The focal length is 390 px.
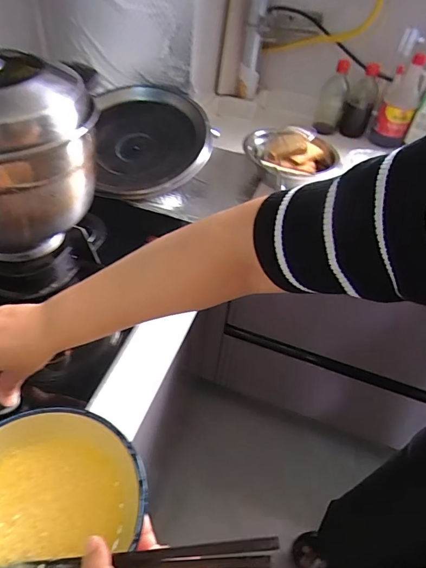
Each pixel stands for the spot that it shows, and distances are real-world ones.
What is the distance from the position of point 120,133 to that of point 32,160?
532mm

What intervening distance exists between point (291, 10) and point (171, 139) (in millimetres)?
457

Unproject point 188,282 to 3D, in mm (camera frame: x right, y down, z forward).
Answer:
(-23, -2, 370)

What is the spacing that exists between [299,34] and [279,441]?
120.9 centimetres

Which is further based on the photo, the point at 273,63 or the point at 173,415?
the point at 173,415

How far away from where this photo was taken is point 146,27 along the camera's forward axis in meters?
0.949

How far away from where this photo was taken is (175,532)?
1.187 m

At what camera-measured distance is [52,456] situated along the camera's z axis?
38.2cm

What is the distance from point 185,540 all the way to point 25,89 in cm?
123.8

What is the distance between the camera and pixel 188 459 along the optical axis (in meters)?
1.286

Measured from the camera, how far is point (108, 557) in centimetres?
28.5

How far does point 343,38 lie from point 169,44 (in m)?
0.434

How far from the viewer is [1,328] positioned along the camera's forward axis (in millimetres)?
392

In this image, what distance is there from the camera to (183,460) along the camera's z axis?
50.49 inches

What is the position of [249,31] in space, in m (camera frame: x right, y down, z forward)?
(0.093, -0.655, 1.021)

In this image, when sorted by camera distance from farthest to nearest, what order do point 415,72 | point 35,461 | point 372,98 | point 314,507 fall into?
point 314,507 → point 372,98 → point 415,72 → point 35,461

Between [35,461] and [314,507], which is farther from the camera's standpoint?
[314,507]

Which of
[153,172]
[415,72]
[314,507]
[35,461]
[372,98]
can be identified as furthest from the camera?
[314,507]

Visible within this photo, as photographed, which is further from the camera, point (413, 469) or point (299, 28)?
point (299, 28)

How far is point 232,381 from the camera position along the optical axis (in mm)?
1331

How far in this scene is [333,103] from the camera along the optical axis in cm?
108.6

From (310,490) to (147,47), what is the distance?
136.6cm

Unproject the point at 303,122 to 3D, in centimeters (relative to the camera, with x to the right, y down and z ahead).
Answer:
(28.5, -51.2, 124.6)
